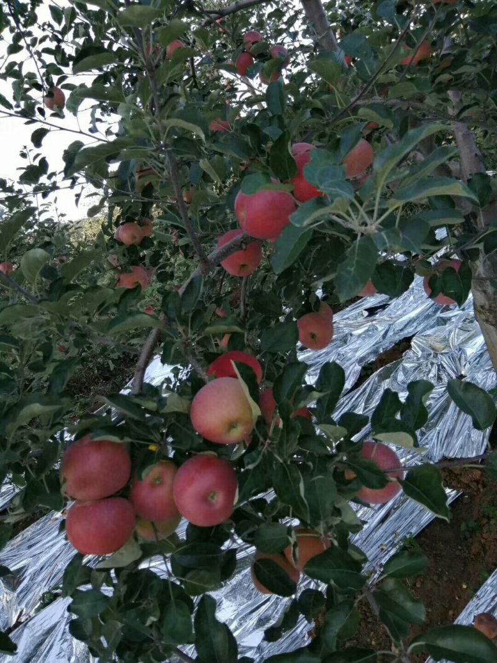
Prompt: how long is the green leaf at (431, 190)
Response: About 3.5 in, I think.

